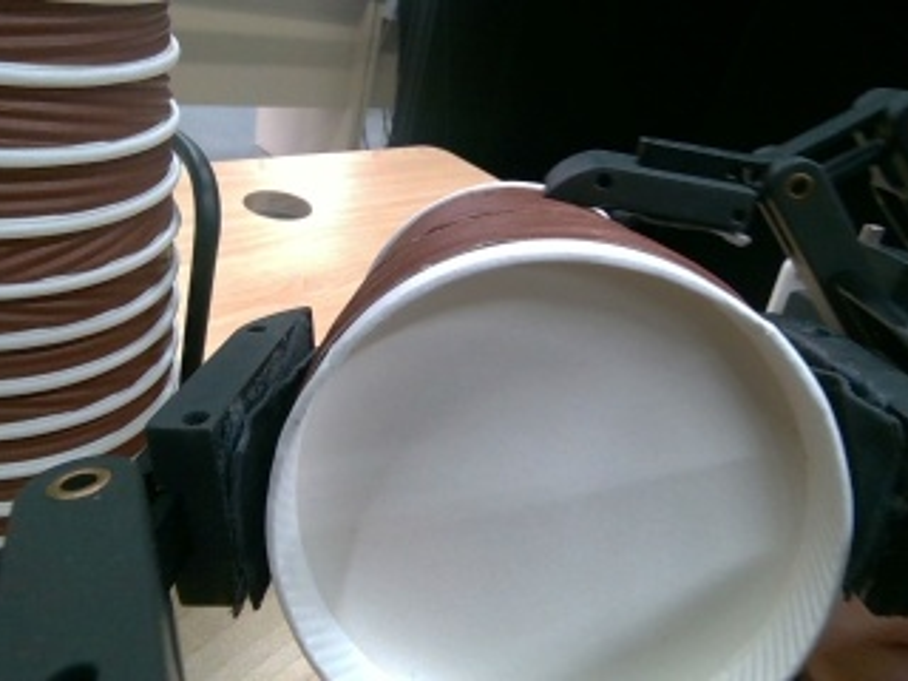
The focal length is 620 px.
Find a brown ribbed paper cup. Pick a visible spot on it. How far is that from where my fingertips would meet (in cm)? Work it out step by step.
Where the fingertips would meet: at (520, 351), depth ≈ 11.2 cm
Brown ribbed paper cup: at (560, 461), depth ≈ 7.9 cm
Ahead = object depth − fingertip depth = 7.9 − 11.2 = -3.3 cm
Right of the fingertips ≈ 0.2 cm
Down from the fingertips ≈ 1.4 cm
Straight-line distance = √(ahead² + right² + down²) = √((-3.3)² + 0.2² + 1.4²) = 3.6 cm
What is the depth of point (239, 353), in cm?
8.7
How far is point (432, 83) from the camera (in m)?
1.57
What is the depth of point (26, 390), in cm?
14.6
